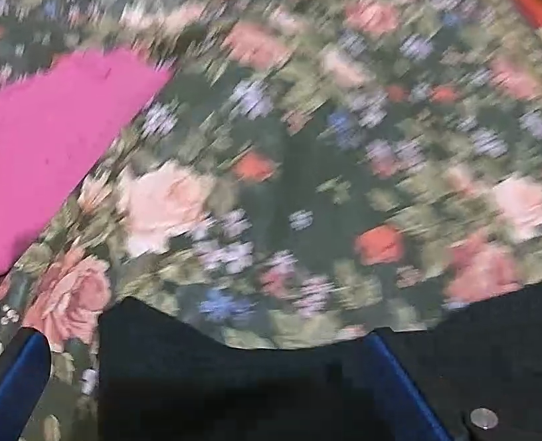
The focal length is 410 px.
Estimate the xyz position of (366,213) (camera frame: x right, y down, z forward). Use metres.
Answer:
(0.059, -0.004, 0.248)

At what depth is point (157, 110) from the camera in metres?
0.251

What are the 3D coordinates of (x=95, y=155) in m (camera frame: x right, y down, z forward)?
(-0.134, -0.051, 0.293)

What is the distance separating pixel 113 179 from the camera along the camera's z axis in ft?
0.764

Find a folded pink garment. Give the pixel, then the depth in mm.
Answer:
(18, 158), 279 mm

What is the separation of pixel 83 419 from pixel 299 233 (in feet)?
0.496

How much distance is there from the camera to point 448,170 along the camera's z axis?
10.80 inches

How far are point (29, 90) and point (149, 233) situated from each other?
22.8 centimetres

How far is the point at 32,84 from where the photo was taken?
12.67 inches

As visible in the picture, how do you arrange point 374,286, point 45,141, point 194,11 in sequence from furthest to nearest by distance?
point 194,11
point 45,141
point 374,286

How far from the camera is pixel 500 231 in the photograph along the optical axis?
10.31 inches

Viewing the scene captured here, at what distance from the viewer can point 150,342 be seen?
0.173 metres

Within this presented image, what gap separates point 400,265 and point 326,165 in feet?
0.249

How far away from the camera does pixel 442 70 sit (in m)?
0.346

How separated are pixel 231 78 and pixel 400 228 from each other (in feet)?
0.474

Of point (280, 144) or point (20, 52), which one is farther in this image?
point (20, 52)

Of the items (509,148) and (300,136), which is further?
(509,148)

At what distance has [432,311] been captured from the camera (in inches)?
8.58
